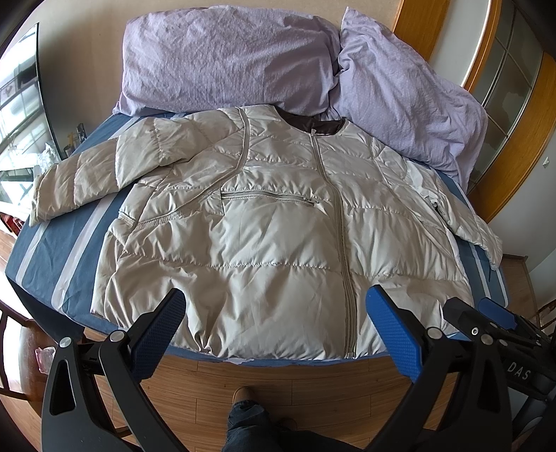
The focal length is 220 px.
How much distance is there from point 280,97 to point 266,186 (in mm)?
322

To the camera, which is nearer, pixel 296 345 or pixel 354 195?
pixel 296 345

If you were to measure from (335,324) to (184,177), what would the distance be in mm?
273

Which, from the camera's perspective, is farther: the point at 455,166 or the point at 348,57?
the point at 455,166

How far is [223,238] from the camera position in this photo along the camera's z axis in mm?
231

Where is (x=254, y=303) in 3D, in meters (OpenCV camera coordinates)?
(-0.020, 0.069, 0.184)

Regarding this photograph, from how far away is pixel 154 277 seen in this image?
0.188 metres

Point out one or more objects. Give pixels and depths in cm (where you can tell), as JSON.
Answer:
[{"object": "cream quilted puffer jacket", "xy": [263, 223], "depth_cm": 23.5}, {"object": "blue striped bed", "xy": [48, 244]}]

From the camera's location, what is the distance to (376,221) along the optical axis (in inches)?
10.76

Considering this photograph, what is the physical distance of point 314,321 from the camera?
7.24 inches

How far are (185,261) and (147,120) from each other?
1.082 ft

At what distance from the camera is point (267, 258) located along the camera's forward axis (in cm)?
21.8

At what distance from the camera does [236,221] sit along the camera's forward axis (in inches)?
9.39

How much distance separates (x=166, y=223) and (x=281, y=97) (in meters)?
0.412

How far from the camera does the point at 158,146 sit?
0.984 ft

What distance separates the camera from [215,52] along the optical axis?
0.371 meters

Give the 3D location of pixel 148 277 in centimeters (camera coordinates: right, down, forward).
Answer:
(-13.0, 5.2, 18.6)

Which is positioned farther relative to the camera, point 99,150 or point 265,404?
point 265,404
